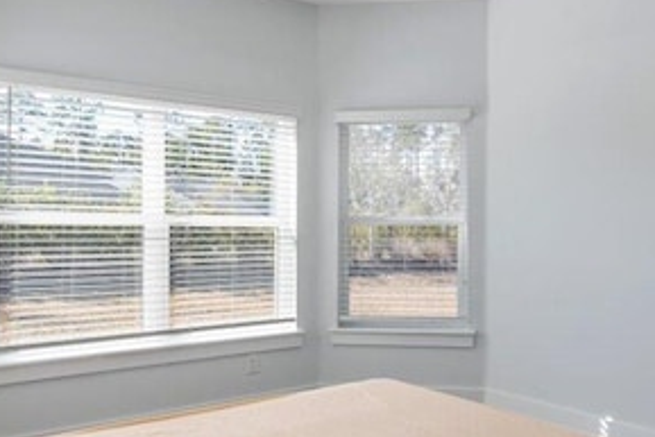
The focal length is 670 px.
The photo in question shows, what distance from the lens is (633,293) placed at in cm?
340

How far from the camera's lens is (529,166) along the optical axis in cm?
396

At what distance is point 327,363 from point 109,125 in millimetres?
1963

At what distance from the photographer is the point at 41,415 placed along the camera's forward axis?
3.45 metres

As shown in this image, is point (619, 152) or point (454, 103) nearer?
point (619, 152)

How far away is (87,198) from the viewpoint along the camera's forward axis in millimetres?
3659

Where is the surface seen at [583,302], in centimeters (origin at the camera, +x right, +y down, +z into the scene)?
(142, 47, 363)

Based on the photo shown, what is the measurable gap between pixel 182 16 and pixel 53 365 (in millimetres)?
2025

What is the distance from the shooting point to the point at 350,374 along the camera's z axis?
4312 millimetres

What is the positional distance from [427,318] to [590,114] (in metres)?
1.59

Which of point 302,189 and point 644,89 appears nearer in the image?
point 644,89

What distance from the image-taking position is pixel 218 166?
4122 mm

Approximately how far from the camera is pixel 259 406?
2253 millimetres

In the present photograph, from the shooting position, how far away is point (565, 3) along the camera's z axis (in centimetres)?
377

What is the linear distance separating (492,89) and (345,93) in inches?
37.0

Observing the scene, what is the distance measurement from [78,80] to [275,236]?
148 cm

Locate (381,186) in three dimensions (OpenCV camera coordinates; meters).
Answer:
(0.36, -0.20, 4.36)

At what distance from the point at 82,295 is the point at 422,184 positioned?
6.94 feet

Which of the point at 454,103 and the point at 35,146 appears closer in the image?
the point at 35,146

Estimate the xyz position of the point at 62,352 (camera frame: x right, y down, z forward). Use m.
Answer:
(-1.36, 0.69, 3.55)

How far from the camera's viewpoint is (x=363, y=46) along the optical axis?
4.37 m
